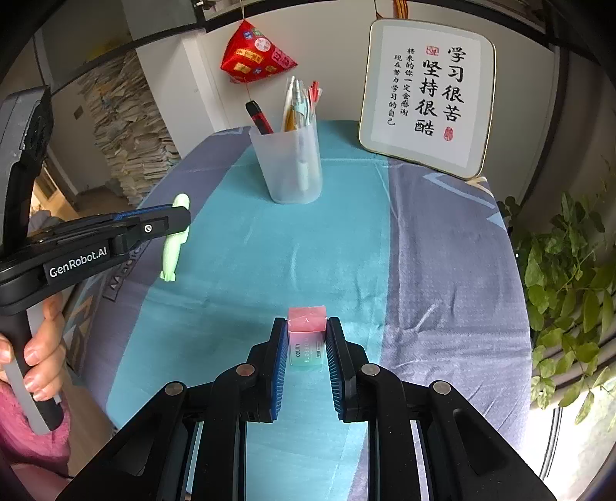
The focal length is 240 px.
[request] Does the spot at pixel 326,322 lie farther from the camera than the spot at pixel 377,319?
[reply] No
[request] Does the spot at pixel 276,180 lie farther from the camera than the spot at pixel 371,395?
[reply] Yes
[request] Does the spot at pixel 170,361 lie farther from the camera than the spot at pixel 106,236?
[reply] Yes
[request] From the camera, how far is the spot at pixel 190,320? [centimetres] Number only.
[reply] 20.3
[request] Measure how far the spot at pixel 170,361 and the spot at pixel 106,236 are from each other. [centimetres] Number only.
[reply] 15.3
